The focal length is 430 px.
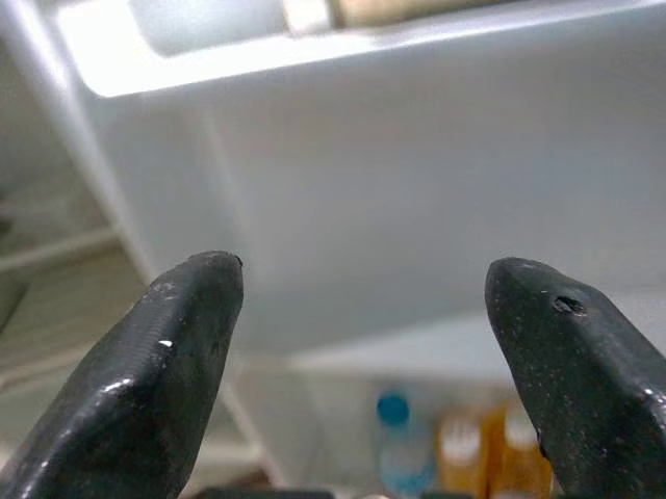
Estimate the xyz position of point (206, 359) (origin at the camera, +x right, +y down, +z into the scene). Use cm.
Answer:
(-2.4, 2.0, 7.7)

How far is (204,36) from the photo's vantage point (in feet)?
0.74

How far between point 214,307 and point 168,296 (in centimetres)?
1.2

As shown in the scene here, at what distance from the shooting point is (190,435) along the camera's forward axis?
7.1 cm

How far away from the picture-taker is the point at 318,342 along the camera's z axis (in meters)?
0.38

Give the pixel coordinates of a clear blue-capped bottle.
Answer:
[402, 447]

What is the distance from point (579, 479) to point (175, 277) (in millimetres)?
76

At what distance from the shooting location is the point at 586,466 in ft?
0.21

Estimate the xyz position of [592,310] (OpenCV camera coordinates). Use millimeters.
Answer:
(42, 10, 70)

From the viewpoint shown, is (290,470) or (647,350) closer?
(647,350)

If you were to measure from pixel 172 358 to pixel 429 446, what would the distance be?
0.45 metres

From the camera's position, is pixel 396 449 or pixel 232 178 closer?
pixel 232 178

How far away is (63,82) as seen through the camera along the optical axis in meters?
0.24

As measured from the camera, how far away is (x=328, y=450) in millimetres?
485

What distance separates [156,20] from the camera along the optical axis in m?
0.23

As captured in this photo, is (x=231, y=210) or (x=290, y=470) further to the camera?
(x=290, y=470)

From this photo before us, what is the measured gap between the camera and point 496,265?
10.0 cm

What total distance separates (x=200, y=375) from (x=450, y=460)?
1.439ft
